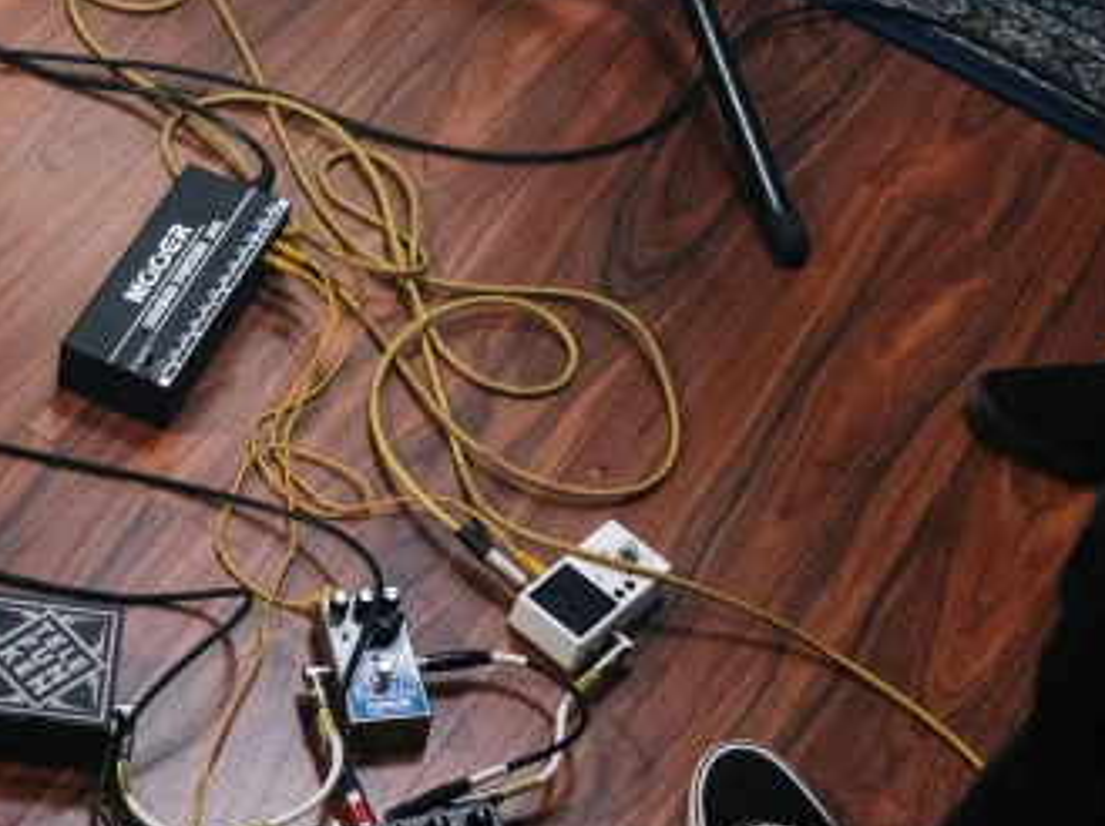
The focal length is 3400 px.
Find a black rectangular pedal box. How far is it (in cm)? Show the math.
Pixel: (172, 297)
Endpoints: (102, 404), (246, 182)
Size in the image = sqrt((246 - 102)**2 + (404 - 182)**2) = 265 px
Actual size ~ 18.0 cm
Distance from the camera = focal length * actual size / size in the image = 3400 * 18.0 / 265 = 230.9 cm
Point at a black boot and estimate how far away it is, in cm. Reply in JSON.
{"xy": [1083, 407], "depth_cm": 236.1}
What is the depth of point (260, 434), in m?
2.300
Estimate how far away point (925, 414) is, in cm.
239.6
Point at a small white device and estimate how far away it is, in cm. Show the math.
Pixel: (589, 595)
Endpoints: (532, 643), (646, 545)
Size in the image = sqrt((646 - 532)**2 + (643 - 545)**2) = 150 px
Actual size ~ 9.7 cm
Distance from the camera = focal length * actual size / size in the image = 3400 * 9.7 / 150 = 219.9 cm
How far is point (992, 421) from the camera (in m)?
2.377
